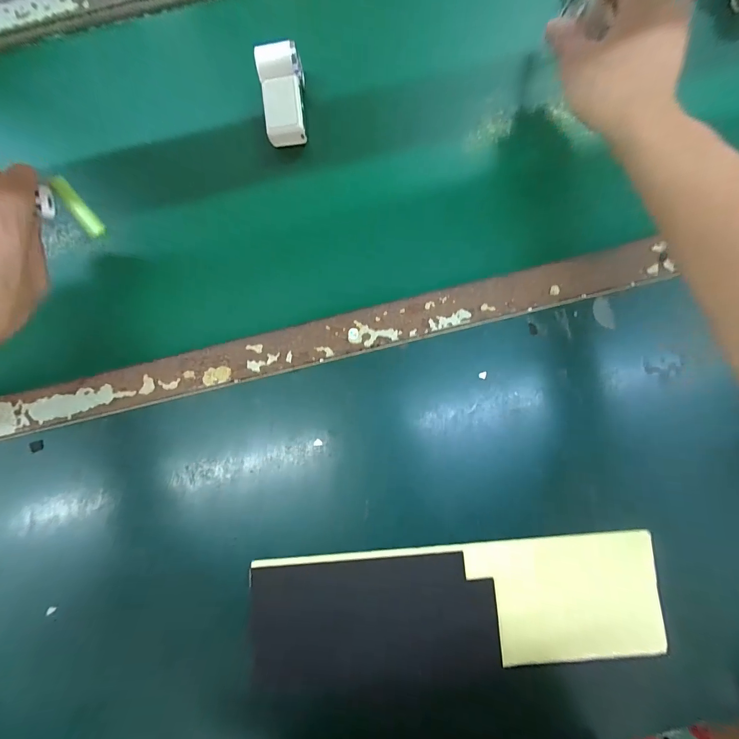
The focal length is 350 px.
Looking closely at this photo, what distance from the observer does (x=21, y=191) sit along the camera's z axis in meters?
0.272

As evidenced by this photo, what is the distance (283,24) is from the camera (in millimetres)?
413

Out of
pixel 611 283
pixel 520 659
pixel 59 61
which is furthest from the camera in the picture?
pixel 59 61

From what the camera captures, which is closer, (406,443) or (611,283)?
(611,283)

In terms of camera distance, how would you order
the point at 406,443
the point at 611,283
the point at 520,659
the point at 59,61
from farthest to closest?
the point at 406,443 → the point at 59,61 → the point at 611,283 → the point at 520,659

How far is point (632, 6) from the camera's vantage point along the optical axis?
0.255 meters

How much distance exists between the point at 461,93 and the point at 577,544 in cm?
49.2

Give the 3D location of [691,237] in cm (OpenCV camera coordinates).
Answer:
(21.8, -8.9, 23.8)

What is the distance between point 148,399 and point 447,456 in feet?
1.506

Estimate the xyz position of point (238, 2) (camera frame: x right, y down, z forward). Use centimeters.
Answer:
(-15.0, -42.1, 40.3)

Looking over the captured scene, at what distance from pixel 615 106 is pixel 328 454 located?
23.13 inches

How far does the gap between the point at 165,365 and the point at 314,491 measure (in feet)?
1.211

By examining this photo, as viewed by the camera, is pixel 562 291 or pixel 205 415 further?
pixel 205 415

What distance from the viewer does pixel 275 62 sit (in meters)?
0.351

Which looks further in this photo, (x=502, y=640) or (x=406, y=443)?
(x=406, y=443)

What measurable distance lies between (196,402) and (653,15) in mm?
646

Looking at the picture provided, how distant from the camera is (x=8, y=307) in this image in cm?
26.9

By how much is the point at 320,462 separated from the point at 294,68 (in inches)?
21.82

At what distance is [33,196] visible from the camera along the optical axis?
28.1 cm

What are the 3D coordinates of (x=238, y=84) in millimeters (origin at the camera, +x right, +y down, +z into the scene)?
(-160, -349, 431)

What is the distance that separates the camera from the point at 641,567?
32.6 cm

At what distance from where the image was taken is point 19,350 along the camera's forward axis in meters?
0.384

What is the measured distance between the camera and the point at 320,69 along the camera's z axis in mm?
392
